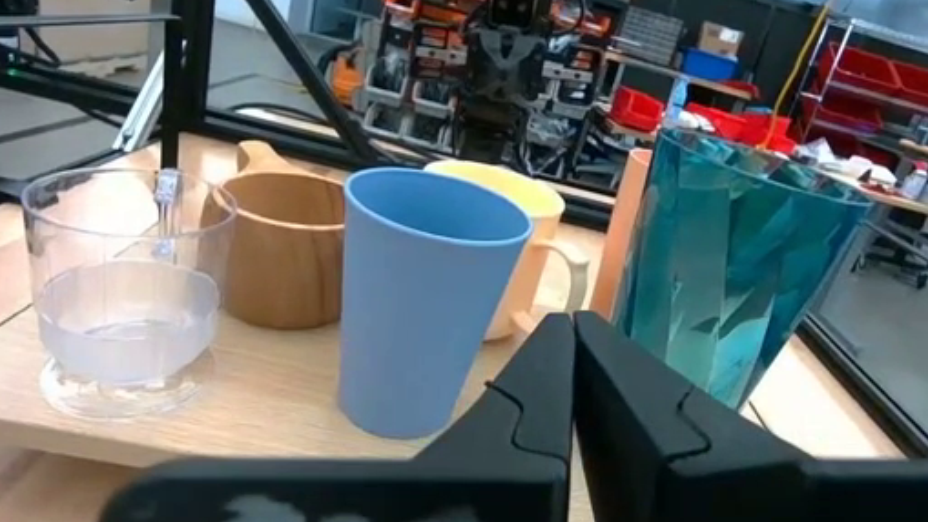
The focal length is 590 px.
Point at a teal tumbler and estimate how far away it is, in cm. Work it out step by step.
Pixel: (746, 225)
Endpoints: (639, 212), (806, 305)
Size in pixels = sqrt((806 - 639)^2 + (305 - 212)^2) = 191 px
Real size ≈ 7.5 cm
Depth = focal length * real size / size in pixels = 590 * 7.5 / 191 = 23.2 cm
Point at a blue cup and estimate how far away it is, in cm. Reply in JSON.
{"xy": [454, 250], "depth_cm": 22.1}
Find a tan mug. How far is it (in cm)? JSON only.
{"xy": [283, 278], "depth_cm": 30.3}
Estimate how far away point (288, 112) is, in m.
0.88
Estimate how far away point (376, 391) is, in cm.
25.5
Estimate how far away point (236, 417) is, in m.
0.25
